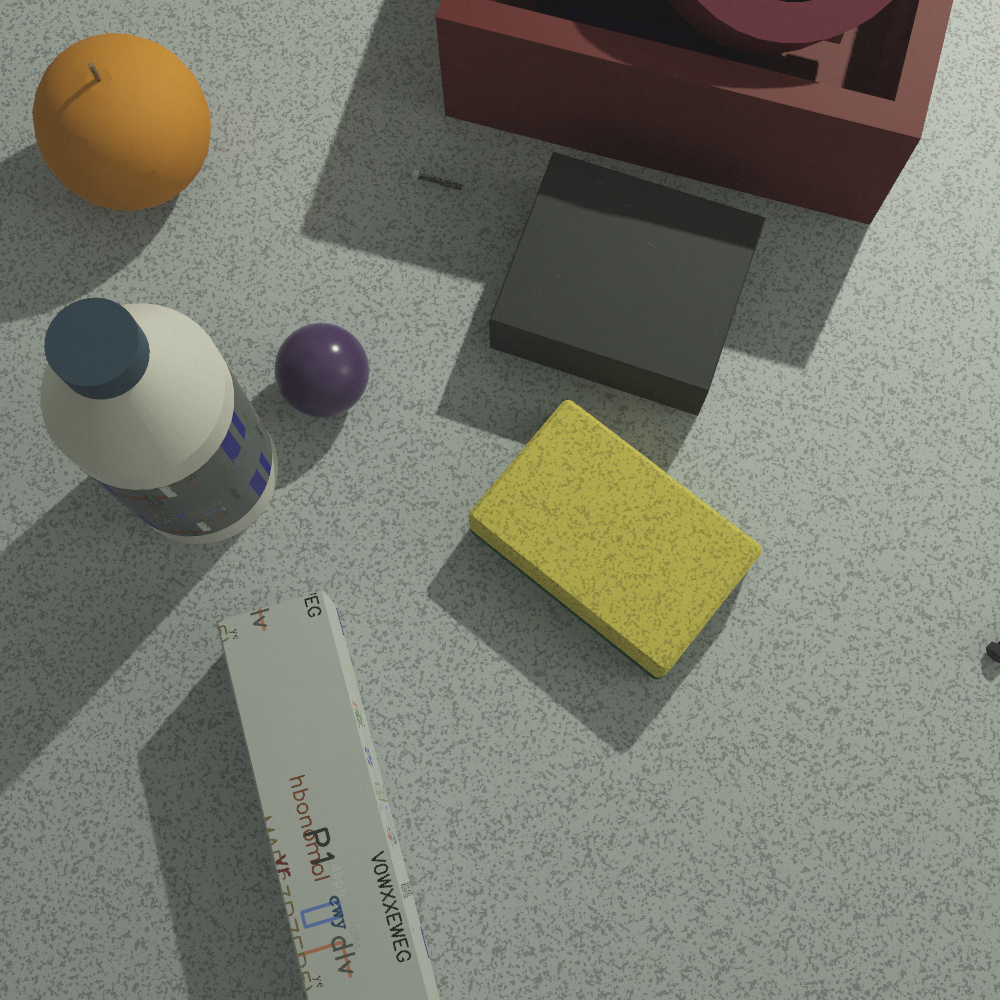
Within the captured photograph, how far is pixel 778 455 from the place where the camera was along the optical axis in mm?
555

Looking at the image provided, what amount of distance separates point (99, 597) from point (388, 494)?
0.129 m

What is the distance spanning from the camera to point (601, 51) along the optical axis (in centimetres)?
52.0

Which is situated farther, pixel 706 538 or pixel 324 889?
pixel 706 538

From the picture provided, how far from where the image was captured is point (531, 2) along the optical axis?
0.608 meters

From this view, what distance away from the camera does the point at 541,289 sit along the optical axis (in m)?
0.540

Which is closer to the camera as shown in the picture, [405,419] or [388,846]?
[388,846]

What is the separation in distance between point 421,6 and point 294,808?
1.228ft

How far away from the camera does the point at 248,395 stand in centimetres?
56.4

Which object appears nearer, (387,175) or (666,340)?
(666,340)

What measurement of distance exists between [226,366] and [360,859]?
0.615 feet

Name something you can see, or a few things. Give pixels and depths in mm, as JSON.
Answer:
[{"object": "ball", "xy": [321, 370], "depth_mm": 526}, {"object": "bottle", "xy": [156, 418], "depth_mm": 433}]

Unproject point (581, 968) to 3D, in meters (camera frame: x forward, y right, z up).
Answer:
(0.505, 0.032, -0.183)

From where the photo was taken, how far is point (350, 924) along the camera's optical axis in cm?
47.1

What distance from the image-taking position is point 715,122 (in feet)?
1.769

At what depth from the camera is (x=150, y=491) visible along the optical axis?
1.520 ft

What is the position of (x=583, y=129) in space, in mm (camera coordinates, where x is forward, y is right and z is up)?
(574, 37, 165)
